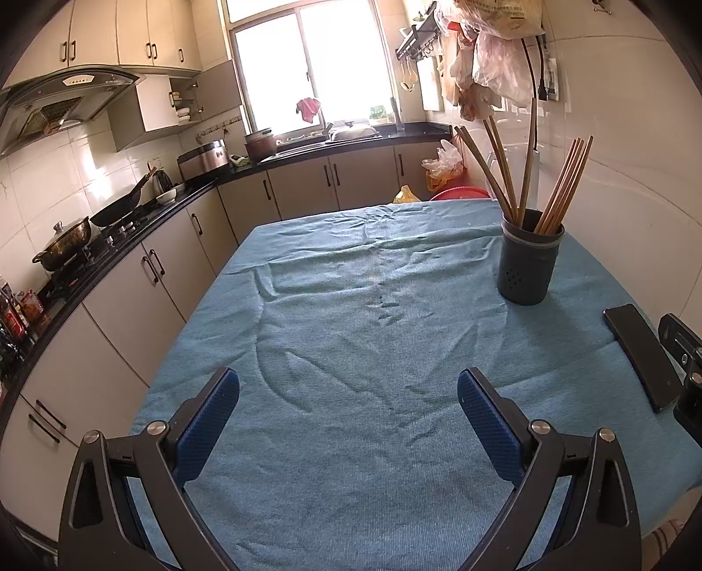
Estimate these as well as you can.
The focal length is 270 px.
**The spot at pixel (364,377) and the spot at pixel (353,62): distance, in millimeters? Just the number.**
2149

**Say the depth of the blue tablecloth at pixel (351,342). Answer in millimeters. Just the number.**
296

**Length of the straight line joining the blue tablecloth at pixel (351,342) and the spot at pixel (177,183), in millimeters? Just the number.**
2075

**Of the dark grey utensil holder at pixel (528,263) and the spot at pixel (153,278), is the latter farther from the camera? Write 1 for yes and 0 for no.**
1

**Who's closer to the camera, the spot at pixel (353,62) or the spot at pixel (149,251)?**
spot at pixel (149,251)

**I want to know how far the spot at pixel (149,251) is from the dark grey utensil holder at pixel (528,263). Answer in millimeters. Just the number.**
1237

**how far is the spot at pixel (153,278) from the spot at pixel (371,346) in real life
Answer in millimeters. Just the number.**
1067

